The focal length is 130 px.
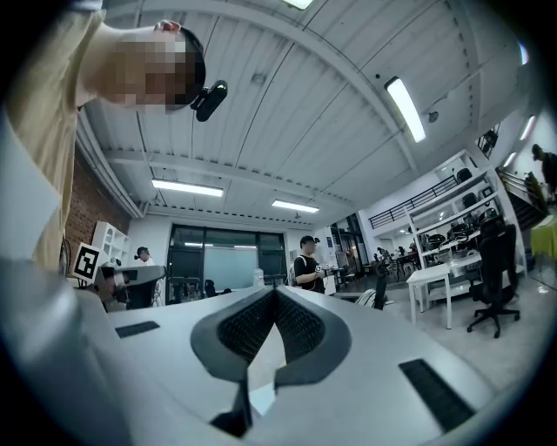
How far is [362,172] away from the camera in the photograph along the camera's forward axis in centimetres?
250.4

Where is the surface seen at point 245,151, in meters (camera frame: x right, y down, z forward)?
(-0.486, -1.120, 1.920)

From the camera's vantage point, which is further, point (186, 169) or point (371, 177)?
point (371, 177)

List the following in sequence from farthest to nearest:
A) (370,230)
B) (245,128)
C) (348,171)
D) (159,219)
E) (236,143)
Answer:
(370,230), (159,219), (348,171), (236,143), (245,128)

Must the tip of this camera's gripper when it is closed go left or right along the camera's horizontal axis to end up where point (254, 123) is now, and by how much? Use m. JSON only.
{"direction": "left", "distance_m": 0.286}

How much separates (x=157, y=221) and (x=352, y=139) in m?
5.081

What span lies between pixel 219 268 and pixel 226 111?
3.901 m

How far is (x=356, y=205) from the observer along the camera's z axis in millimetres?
3677

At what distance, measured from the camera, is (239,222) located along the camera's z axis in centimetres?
409.0

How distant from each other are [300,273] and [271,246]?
3.068 metres

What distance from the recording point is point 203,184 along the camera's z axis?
2.524 meters

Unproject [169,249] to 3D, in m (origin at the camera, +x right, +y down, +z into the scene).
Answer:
(-3.164, 0.809, 3.243)

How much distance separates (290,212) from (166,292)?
4402 mm

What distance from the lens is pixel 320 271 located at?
60.71 inches

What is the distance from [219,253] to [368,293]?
394.9 cm

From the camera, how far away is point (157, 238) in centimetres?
299.5

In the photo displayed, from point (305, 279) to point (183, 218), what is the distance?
3.699 metres

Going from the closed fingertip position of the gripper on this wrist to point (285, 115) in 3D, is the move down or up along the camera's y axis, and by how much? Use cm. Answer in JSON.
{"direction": "up", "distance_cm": 143.0}

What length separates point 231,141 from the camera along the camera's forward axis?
5.677 feet

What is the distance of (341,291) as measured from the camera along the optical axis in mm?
3965

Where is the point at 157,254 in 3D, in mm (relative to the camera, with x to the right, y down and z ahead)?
(-3237, 891, 2848)

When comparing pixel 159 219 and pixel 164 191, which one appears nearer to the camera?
pixel 164 191

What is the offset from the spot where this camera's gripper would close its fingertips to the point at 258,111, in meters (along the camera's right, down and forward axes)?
(-0.226, -1.428, 1.262)

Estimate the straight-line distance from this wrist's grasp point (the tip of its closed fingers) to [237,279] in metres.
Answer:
4.306

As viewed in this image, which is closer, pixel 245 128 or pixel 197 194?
pixel 245 128

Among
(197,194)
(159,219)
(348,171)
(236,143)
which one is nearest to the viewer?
(236,143)

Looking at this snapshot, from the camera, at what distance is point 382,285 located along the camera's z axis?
112.2 centimetres
